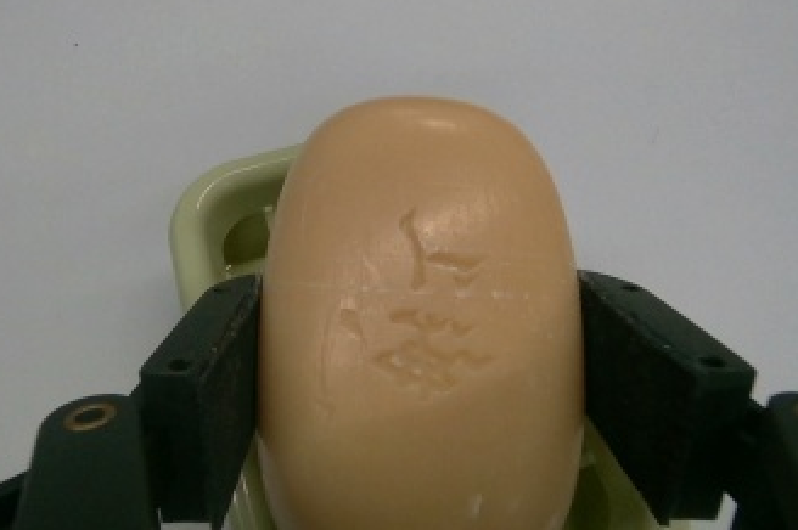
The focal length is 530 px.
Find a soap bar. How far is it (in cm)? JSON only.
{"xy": [419, 356], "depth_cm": 7.6}
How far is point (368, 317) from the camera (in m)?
0.08
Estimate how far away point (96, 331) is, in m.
0.15
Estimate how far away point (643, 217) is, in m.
0.17
